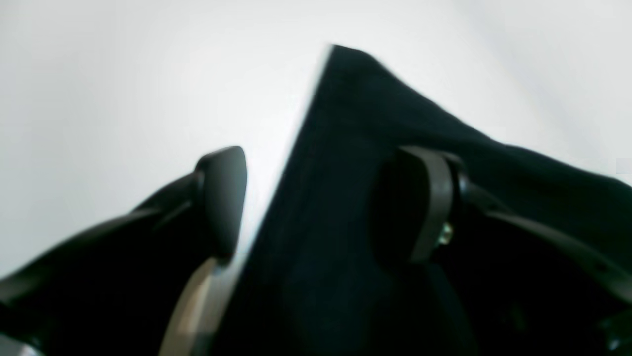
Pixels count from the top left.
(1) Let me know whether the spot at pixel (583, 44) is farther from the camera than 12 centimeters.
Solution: Yes
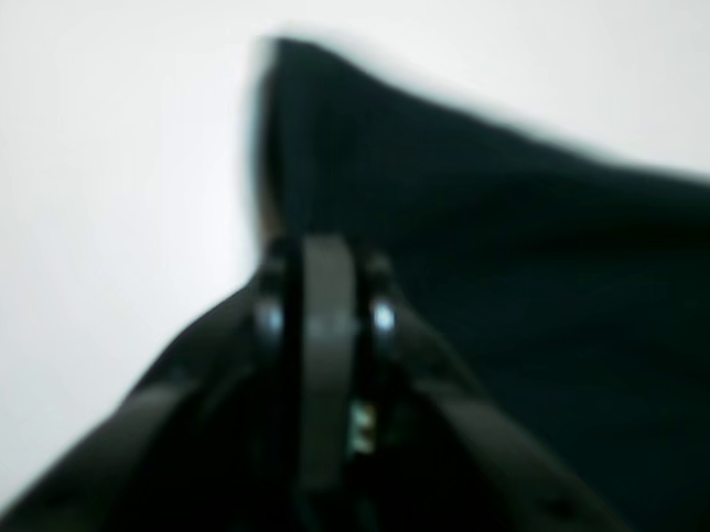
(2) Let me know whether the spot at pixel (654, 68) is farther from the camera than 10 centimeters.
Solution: Yes
